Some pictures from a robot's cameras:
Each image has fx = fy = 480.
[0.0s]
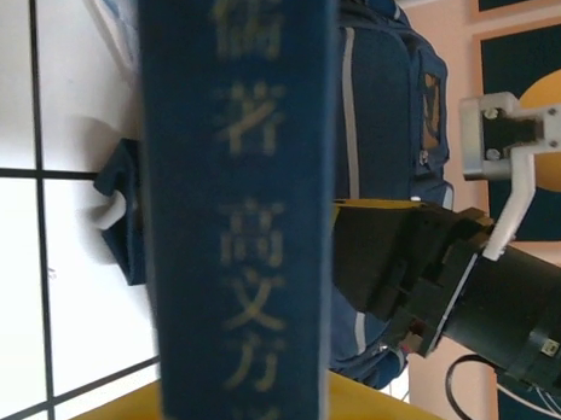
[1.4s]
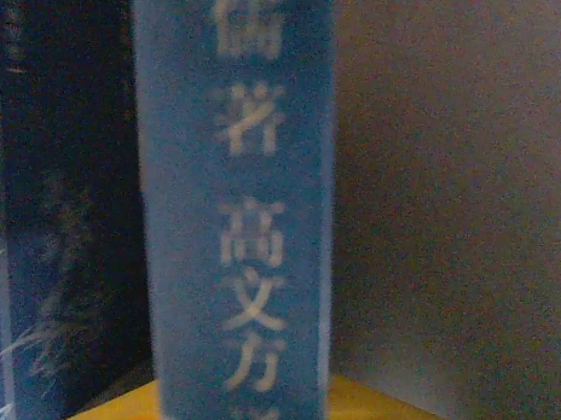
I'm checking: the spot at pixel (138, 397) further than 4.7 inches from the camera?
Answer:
no
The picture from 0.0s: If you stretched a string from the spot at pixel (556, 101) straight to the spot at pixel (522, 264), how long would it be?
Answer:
22.3 inches
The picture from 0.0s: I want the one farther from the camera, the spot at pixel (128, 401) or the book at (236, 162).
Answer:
the spot at pixel (128, 401)
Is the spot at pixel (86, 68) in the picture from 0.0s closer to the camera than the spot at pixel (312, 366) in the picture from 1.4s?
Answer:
no
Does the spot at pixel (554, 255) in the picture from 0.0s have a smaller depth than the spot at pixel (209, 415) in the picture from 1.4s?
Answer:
no
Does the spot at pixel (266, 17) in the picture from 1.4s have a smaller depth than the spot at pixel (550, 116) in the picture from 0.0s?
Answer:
yes
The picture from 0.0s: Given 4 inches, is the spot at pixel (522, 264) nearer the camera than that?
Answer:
no
